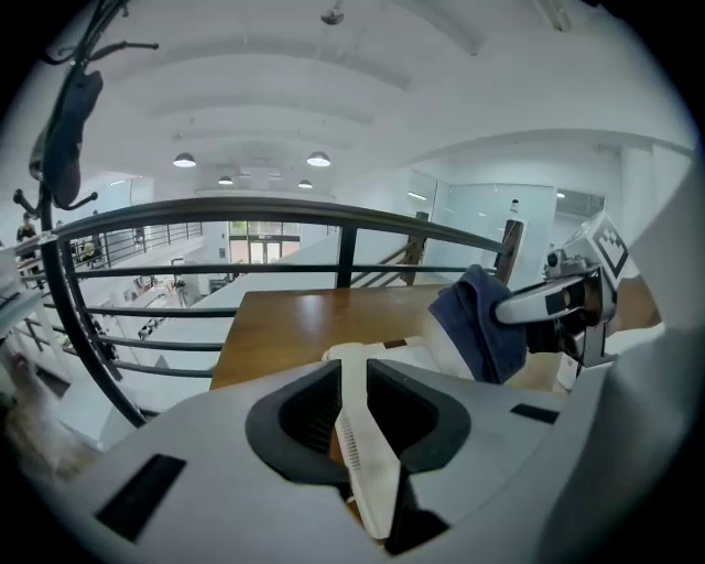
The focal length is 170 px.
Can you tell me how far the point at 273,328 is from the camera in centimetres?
34.4

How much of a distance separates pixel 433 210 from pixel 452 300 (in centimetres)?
591.7

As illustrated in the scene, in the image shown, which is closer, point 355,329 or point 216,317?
point 355,329

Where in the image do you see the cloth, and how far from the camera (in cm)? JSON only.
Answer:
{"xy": [483, 322], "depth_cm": 14.2}

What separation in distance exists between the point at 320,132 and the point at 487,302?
5910 millimetres

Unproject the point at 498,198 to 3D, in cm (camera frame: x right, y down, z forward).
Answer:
(401.8, -229.0, 347.8)

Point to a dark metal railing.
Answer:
(275, 227)

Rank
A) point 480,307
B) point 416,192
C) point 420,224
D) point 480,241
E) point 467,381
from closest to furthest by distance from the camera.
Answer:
point 467,381 < point 480,307 < point 420,224 < point 480,241 < point 416,192

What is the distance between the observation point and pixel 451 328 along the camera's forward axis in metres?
0.163

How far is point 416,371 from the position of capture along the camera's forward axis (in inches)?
3.33

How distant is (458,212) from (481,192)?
0.970 meters

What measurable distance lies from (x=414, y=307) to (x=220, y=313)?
2.333 feet

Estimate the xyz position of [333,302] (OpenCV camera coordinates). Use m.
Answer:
(-0.064, 0.066, 0.497)

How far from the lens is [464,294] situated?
0.158 metres

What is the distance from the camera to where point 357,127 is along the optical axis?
3.739 metres

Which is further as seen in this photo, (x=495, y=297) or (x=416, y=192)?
(x=416, y=192)

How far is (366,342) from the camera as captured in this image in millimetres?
344

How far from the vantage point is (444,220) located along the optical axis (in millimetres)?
5183

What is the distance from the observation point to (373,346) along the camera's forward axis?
22.8cm
